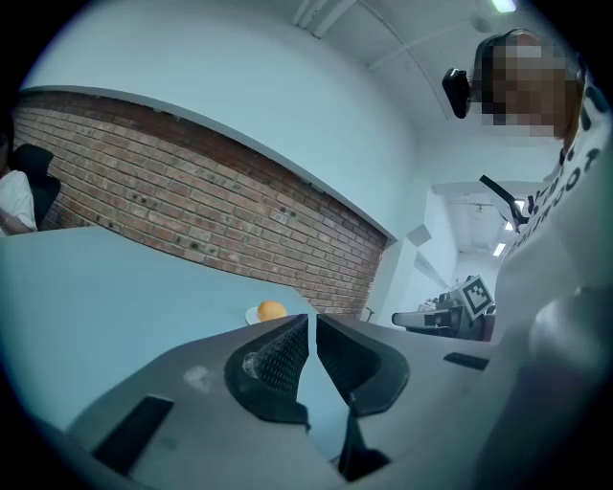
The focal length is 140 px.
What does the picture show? A fisheye view past dark gripper fingers shows a pale table with a round orange item on a plate, a brick wall behind, and people at either side.
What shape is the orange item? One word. Round
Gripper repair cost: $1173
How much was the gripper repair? $1173
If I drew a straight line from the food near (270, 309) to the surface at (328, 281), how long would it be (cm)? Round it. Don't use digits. Seventy-two centimetres
